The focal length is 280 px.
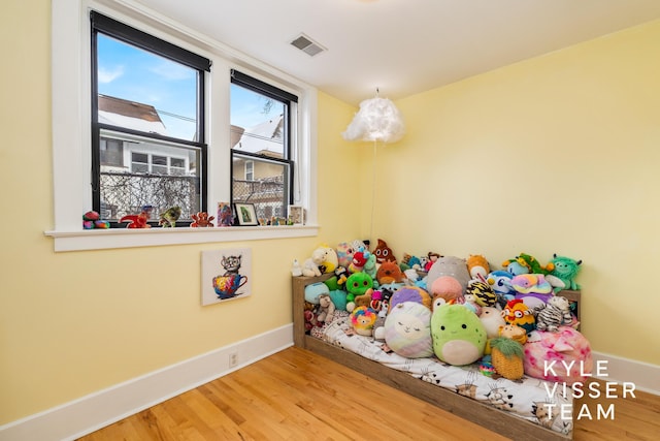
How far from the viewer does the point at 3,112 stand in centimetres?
137

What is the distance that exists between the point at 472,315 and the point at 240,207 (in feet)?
6.30

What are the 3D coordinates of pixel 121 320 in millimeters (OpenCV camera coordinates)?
(-1250, 599, 1703)

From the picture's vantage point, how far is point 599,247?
2.12 metres

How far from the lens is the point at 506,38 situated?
209 cm

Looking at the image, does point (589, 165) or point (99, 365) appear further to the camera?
point (589, 165)

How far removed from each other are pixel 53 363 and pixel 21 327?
24 centimetres

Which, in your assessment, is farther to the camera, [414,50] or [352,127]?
[352,127]

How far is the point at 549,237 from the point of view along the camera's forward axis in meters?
2.31

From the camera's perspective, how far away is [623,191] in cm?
204

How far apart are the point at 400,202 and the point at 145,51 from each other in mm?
2576

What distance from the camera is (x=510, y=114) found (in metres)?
2.49

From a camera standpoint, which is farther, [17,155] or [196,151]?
[196,151]

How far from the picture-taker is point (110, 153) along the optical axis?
1.81 metres

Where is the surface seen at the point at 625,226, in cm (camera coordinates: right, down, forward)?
(211, 4, 203)

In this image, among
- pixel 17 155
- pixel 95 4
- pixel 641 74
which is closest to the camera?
pixel 17 155

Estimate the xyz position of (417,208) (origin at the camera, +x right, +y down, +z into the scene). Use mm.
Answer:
(938, -133, 3062)

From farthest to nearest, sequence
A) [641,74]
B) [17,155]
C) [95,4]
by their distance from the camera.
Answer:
[641,74] → [95,4] → [17,155]

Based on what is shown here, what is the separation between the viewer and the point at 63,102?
1521mm

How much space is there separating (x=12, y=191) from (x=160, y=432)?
57.0 inches

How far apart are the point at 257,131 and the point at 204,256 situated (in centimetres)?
124

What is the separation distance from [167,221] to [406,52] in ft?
7.21

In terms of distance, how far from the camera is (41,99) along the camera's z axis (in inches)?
57.9
